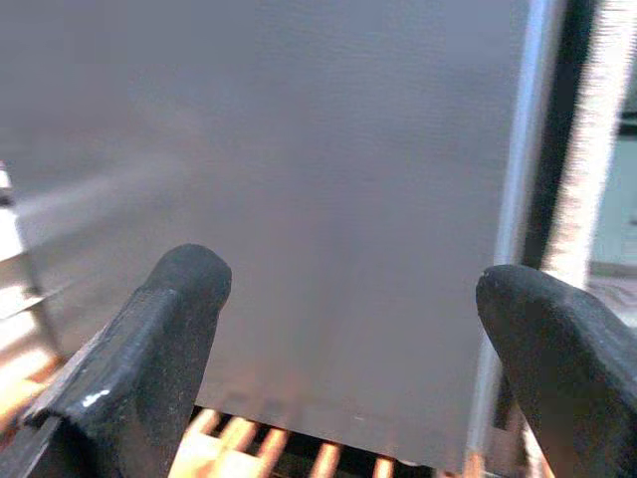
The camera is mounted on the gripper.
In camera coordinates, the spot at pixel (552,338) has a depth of 7.3 centimetres.
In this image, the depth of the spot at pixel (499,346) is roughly 9.4 centimetres.
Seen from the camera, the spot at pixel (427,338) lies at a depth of 26.3 centimetres.
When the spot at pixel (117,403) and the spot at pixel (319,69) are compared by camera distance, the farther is the spot at pixel (319,69).
